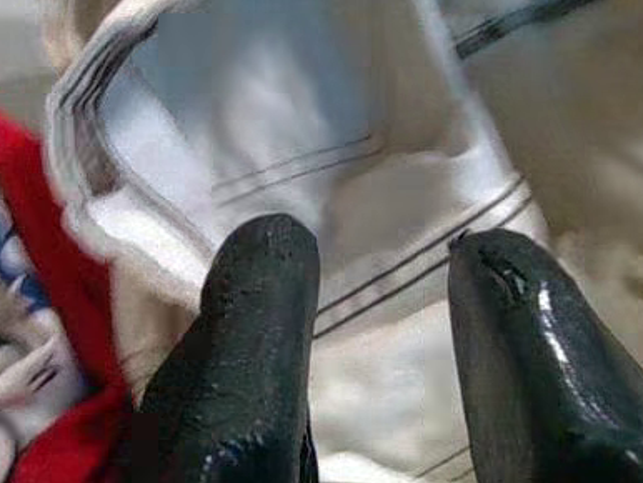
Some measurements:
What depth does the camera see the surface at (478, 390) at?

It's about 0.080 m away.

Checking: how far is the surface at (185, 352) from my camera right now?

About 0.069 m.

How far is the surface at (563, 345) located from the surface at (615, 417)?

I get 0.009 m.

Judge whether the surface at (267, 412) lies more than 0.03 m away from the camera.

yes

